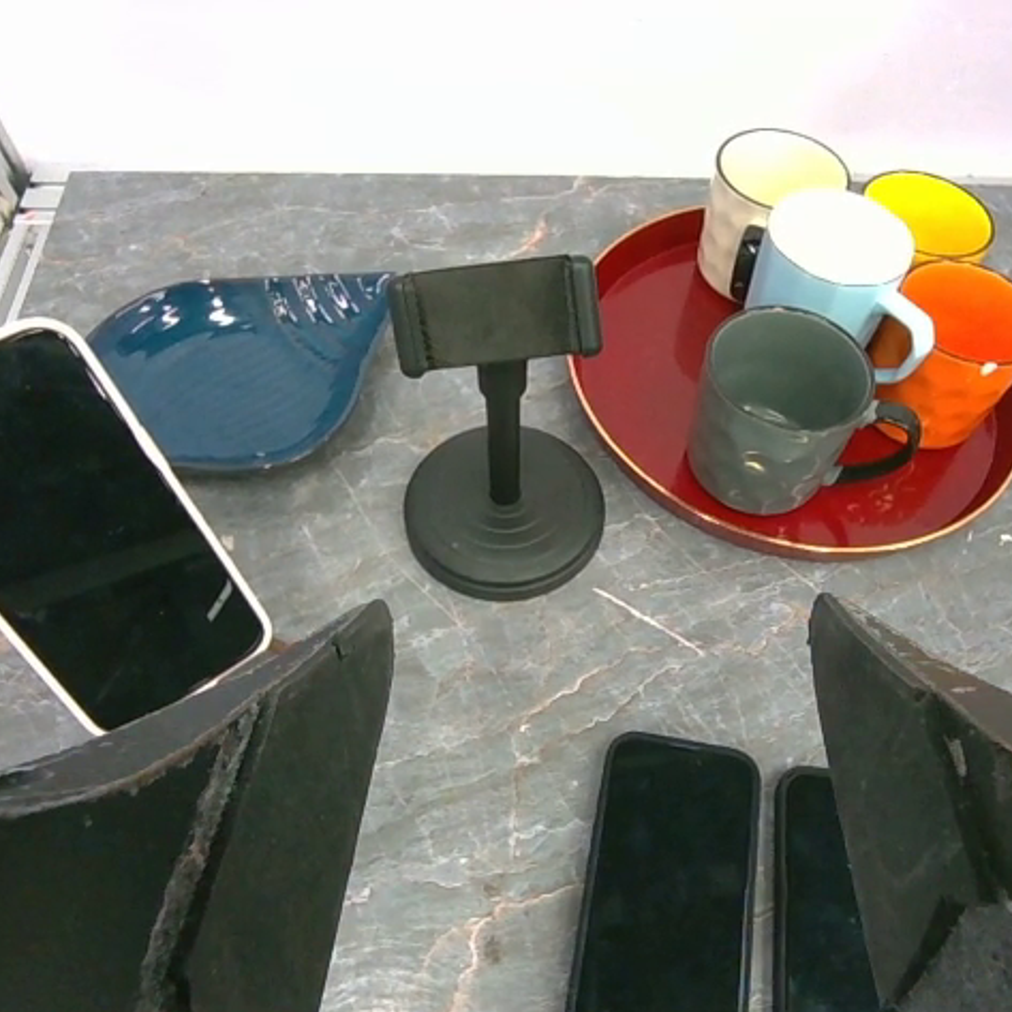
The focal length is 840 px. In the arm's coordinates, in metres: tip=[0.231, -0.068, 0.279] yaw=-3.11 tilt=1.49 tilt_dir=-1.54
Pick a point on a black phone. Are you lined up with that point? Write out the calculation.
Black phone: pixel (824, 985)
Spot straight below the gripper: (547, 906)
Offset right in the image ≈ 0.120 m
Offset up in the image ≈ -0.031 m
Image right, in the arm's axes = (cos(yaw), sin(yaw)) = (cos(-3.11), sin(-3.11)) = (-1.000, -0.032)
Image up, in the arm's axes = (-sin(yaw), cos(yaw)) = (0.032, -1.000)
Move = offset right × image right + offset up × image up = 0.120 × (-1.000, -0.032) + (-0.031) × (0.032, -1.000) = (-0.121, 0.027) m
New position = tip + move = (0.231, -0.068) + (-0.121, 0.027) = (0.110, -0.041) m
Length of the move = √((-0.121)² + 0.027²) = 0.124 m
Lined up (within 0.02 m)? 0.124 ≥ 0.02, so no
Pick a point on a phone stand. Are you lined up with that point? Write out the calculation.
Phone stand: pixel (501, 501)
Spot straight below the gripper: (547, 906)
Offset right in the image ≈ -0.035 m
Offset up in the image ≈ 0.199 m
Image right, in the arm's axes = (cos(yaw), sin(yaw)) = (cos(-3.11), sin(-3.11)) = (-1.000, -0.032)
Image up, in the arm's axes = (-sin(yaw), cos(yaw)) = (0.032, -1.000)
Move = offset right × image right + offset up × image up = -0.035 × (-1.000, -0.032) + 0.199 × (0.032, -1.000) = (0.041, -0.198) m
New position = tip + move = (0.231, -0.068) + (0.041, -0.198) = (0.272, -0.266) m
Length of the move = √(0.041² + (-0.198)²) = 0.202 m
Lined up (within 0.02 m)? 0.202 ≥ 0.02, so no
